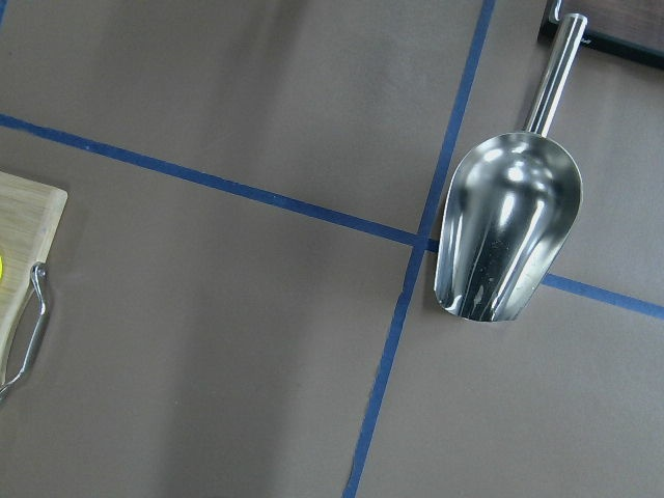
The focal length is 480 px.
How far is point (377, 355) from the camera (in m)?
0.385
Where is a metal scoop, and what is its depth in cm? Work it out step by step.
Pixel: (513, 204)
Edge pixels: (478, 145), (581, 197)
Size in pixels = sqrt((581 - 478)**2 + (197 - 145)**2) = 115 px
True size ~ 8.4 cm
Distance = focal length * true size / size in pixels = 480 * 8.4 / 115 = 35.1 cm
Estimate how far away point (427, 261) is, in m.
0.392
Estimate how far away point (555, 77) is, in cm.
36.9
